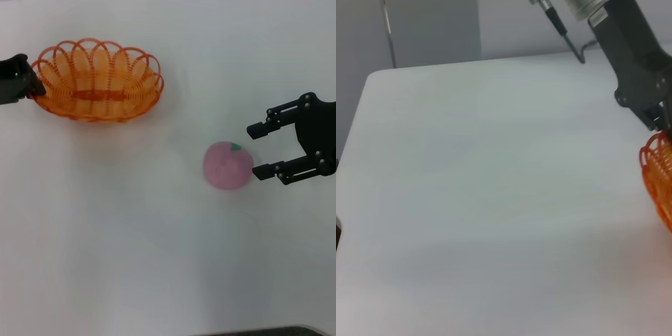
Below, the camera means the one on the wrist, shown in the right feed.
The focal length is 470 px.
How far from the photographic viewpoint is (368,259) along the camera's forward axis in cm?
40.8

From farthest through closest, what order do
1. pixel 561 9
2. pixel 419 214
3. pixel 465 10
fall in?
1. pixel 465 10
2. pixel 561 9
3. pixel 419 214

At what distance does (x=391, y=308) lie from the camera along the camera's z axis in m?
0.358

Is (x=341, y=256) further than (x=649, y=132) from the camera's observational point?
No

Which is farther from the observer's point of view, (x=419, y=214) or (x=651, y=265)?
(x=419, y=214)

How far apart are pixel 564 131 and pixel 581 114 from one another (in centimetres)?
5.6

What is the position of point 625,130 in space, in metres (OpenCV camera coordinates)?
(0.149, -0.046, 0.580)

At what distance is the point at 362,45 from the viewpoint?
1154 millimetres

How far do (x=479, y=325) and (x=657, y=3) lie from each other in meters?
0.669

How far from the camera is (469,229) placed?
43.4 centimetres

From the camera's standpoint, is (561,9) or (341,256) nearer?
(341,256)

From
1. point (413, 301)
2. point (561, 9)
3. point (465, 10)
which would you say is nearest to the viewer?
point (413, 301)

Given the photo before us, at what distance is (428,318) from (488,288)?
0.051m

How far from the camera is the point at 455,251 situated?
410 millimetres

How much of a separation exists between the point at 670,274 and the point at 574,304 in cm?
8.4

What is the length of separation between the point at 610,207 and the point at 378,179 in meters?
0.252

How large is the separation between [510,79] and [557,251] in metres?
0.413

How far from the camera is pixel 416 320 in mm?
347

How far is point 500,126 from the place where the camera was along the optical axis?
0.612m

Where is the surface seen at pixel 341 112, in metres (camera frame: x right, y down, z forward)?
(-0.432, -0.148, 1.251)

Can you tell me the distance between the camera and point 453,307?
35.5 centimetres

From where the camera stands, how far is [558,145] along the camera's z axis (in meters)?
0.560

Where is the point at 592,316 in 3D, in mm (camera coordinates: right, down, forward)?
(64, 108, 341)
